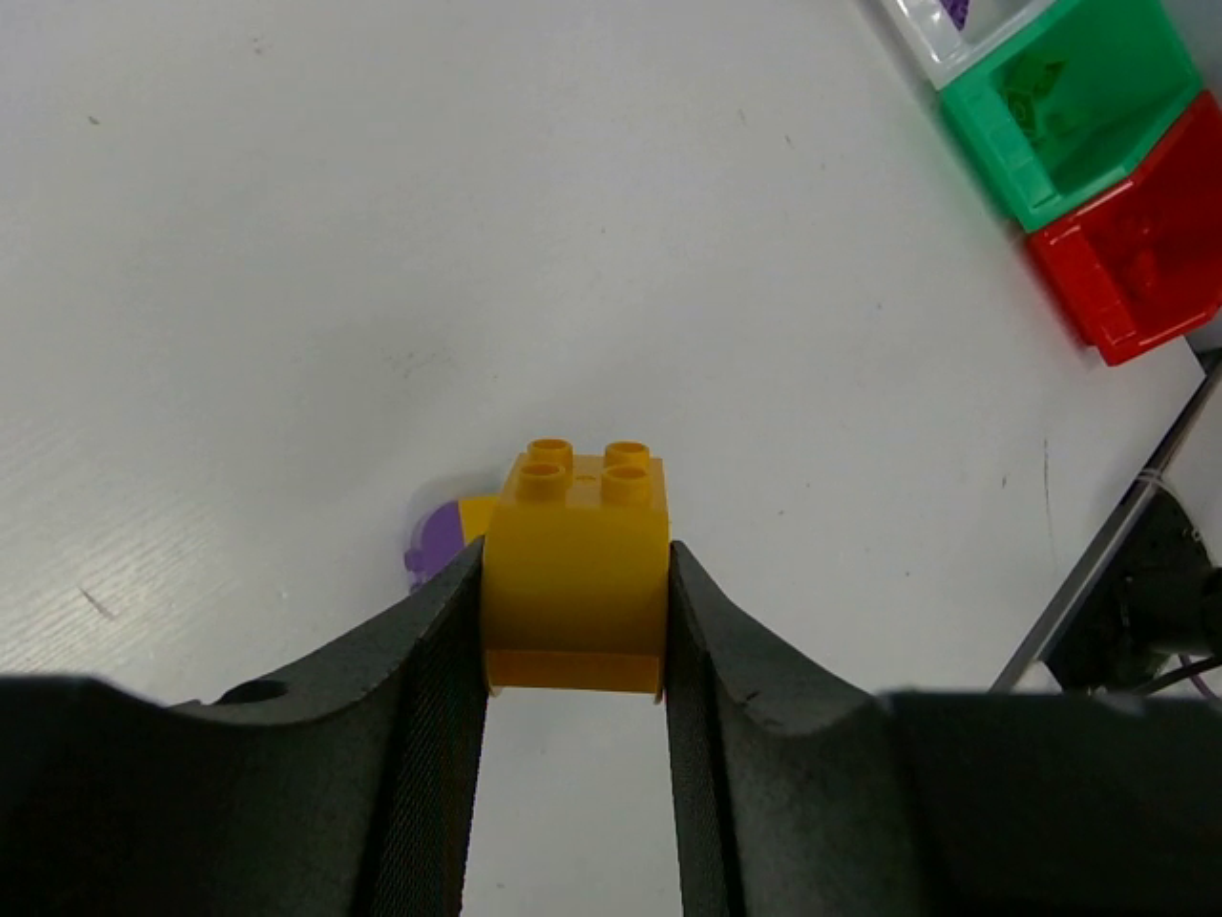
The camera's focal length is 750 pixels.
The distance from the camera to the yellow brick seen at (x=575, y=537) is 12.8 centimeters.
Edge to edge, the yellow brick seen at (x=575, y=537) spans 3.1 centimeters.
